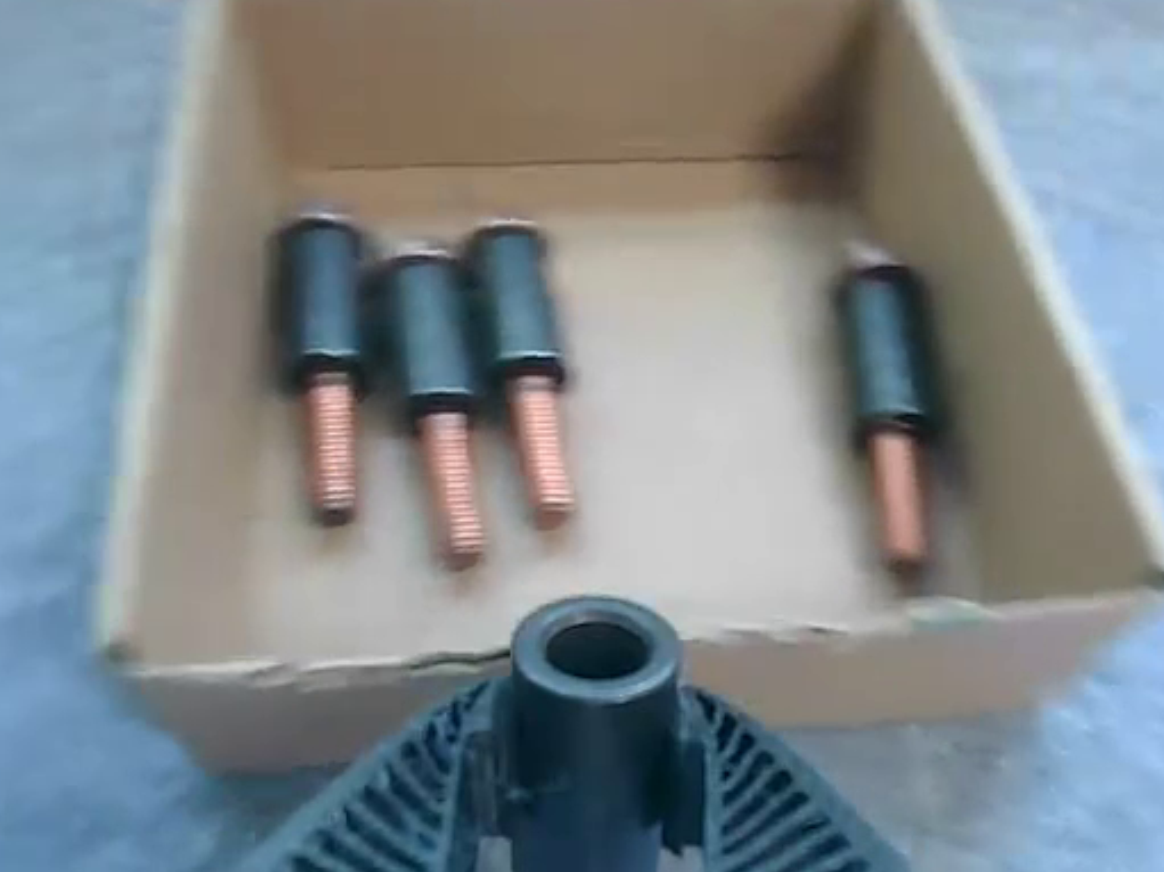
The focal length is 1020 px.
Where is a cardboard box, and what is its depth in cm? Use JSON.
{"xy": [698, 135], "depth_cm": 25.5}
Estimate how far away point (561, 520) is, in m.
0.199
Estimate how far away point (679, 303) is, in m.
0.237
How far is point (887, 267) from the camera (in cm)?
21.9
